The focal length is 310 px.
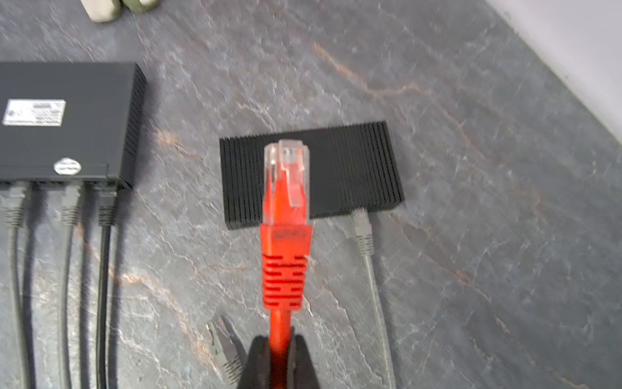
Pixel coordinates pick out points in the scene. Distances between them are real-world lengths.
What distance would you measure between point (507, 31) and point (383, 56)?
139mm

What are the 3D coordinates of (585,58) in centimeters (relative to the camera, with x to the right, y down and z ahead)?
(27.0, -12.8, 33.6)

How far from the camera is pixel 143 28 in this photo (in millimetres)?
287

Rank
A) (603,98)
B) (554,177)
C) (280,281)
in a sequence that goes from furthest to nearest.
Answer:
(603,98), (554,177), (280,281)

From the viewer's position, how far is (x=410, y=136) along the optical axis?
29.7 cm

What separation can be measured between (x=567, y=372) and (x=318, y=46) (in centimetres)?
32.4

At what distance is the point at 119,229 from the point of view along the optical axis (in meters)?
0.239

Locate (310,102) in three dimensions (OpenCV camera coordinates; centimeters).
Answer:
(-0.2, -8.2, 29.1)

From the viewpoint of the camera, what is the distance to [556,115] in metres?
0.324

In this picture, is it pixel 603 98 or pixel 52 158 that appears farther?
pixel 603 98

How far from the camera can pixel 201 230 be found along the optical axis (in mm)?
249

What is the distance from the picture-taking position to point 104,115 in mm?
234

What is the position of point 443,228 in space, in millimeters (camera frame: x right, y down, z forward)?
(109, 26, 279)

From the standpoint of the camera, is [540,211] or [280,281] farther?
[540,211]

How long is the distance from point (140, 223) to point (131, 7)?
206mm

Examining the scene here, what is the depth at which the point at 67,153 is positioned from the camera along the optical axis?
8.79 inches

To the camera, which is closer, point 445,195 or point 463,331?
point 463,331

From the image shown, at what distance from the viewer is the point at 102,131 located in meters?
0.231

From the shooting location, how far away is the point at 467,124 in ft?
1.012

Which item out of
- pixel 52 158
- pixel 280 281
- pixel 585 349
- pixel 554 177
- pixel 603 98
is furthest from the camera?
pixel 603 98

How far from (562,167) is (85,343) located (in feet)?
1.388

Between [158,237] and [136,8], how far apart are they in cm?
21.8

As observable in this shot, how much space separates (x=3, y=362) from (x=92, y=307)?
67mm
